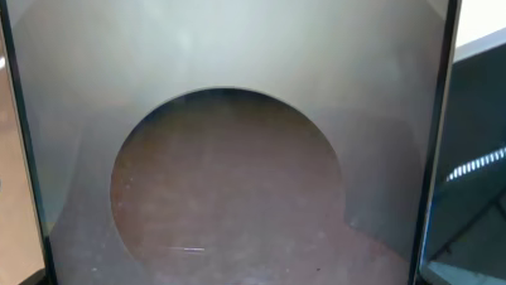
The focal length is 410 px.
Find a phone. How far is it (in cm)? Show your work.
Position in the image: (229, 46)
Edge pixels: (25, 146), (435, 146)
Span in pixels = 435 - 25 = 410 px
Physical span ≈ 7.8 cm
Distance = focal length × physical span / span in pixels = 410 × 7.8 / 410 = 7.8 cm
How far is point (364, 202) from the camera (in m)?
0.080
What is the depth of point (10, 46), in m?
0.073
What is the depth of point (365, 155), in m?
0.077
